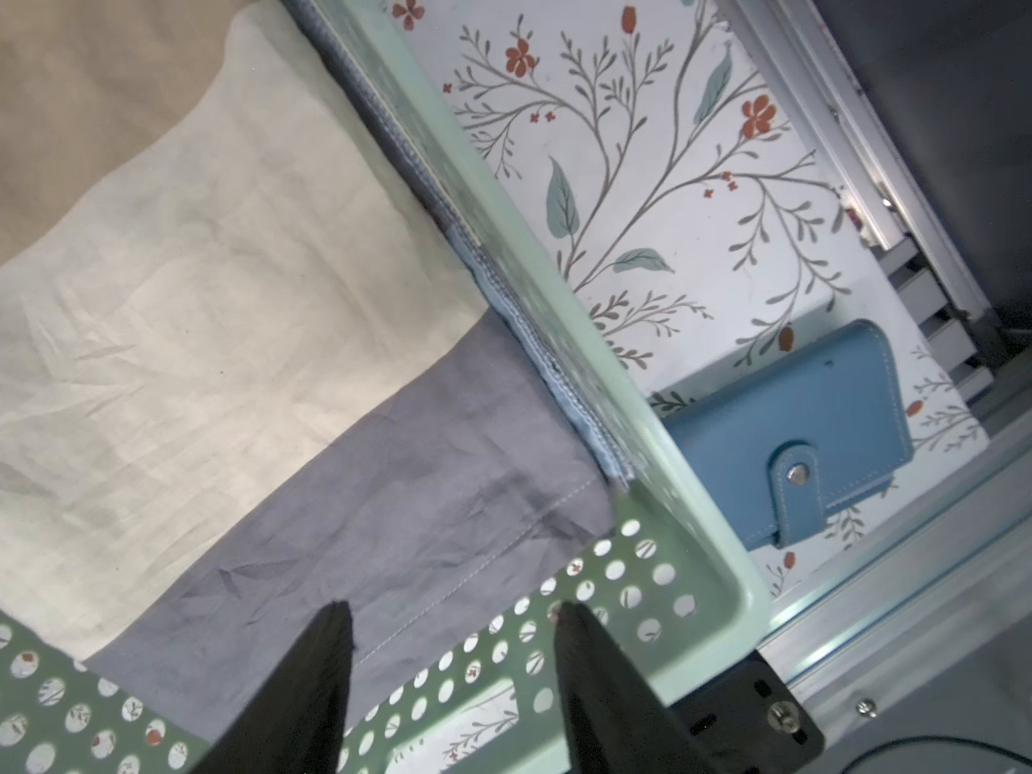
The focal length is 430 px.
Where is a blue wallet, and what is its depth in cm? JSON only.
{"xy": [798, 442], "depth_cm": 19.6}
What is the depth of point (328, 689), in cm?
8.1
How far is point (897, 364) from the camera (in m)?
0.210
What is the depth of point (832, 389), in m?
0.191
